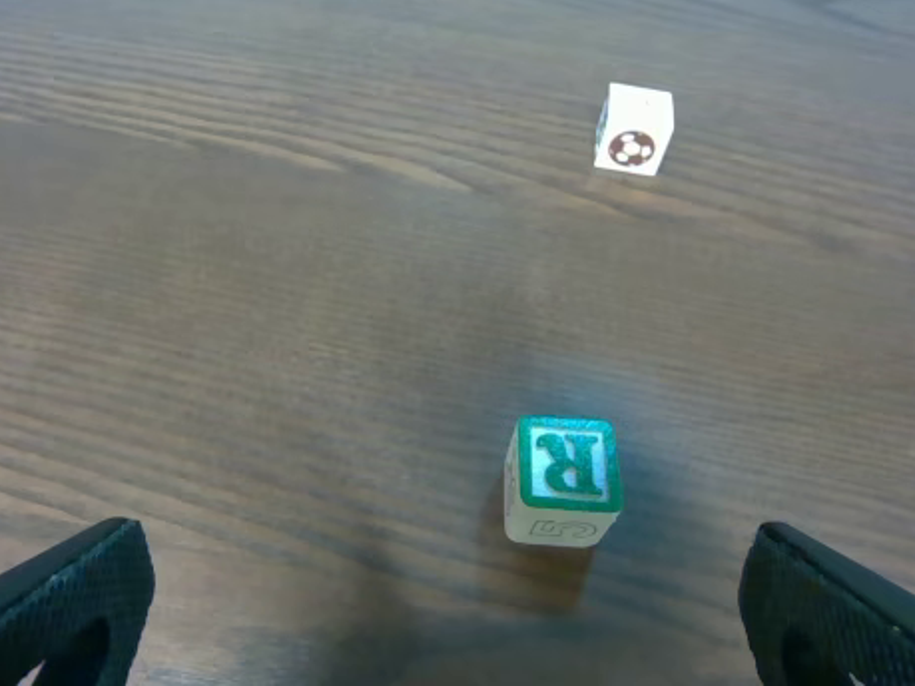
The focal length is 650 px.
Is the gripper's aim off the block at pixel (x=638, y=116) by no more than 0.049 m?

No.

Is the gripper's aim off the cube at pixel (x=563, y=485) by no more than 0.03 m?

No.

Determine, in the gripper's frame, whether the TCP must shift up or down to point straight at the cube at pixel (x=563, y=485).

Down.

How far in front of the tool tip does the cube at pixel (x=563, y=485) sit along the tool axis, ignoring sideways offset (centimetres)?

7.8 cm.

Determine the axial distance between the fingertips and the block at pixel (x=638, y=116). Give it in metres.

0.241 m.

